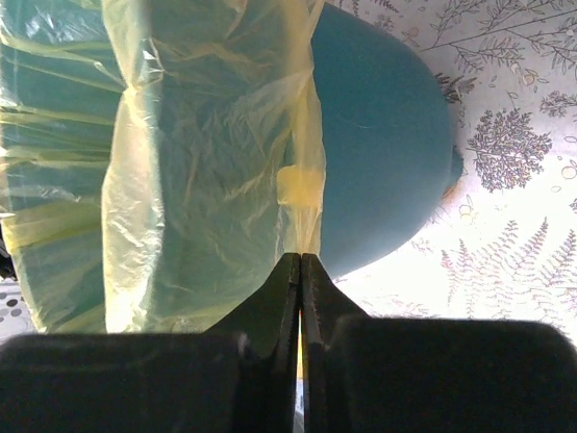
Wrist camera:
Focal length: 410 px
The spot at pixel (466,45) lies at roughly 31.1 cm from the camera.
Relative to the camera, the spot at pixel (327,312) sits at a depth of 8.8 cm.
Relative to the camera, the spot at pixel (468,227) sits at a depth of 32.6 cm.
